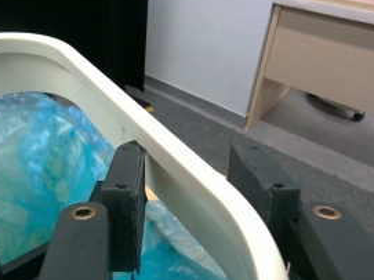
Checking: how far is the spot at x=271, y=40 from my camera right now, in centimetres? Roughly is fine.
Roughly 145 centimetres.
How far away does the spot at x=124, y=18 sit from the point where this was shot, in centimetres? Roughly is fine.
About 154 centimetres.
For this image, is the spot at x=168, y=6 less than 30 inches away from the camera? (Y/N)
N
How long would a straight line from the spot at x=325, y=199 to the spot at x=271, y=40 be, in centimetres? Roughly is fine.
About 76 centimetres apart.
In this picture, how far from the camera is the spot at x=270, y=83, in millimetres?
Estimated at 1694 millimetres.
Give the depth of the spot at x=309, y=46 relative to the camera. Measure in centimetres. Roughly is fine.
It's 136 centimetres away.
